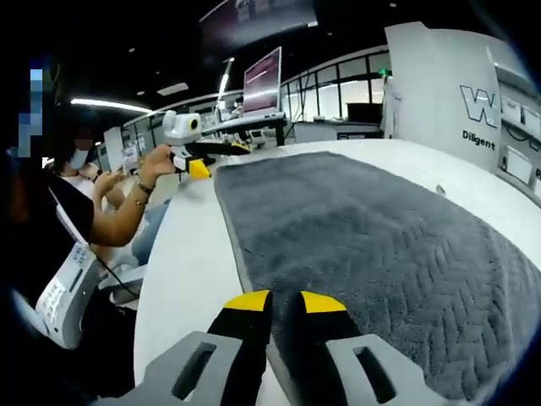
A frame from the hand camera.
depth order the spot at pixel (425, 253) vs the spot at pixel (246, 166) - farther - The spot at pixel (246, 166).
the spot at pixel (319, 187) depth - 11.1 inches.
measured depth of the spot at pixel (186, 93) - 187.0 inches.
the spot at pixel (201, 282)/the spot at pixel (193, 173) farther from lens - The spot at pixel (193, 173).
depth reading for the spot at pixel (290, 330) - 3.7 inches.
